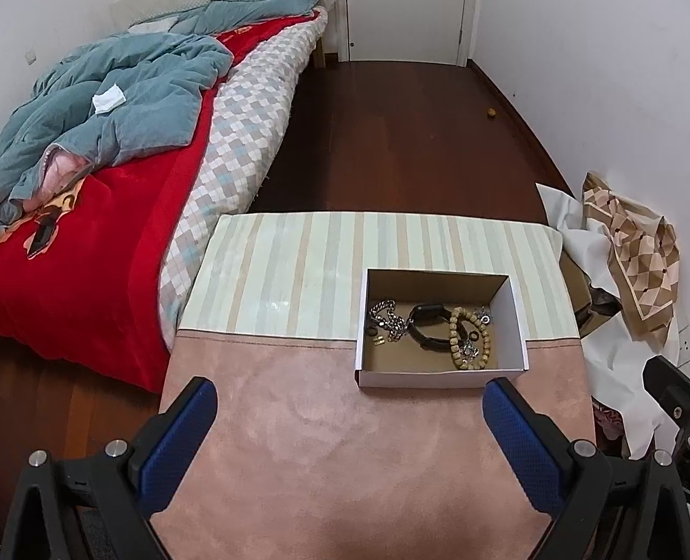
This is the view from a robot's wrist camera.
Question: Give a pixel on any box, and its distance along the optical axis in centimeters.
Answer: x=439, y=381, 32.8cm

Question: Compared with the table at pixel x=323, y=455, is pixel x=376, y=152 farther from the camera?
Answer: Yes

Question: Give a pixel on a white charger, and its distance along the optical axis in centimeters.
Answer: Not in the image

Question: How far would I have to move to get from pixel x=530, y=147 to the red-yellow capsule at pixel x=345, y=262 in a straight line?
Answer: Not in the image

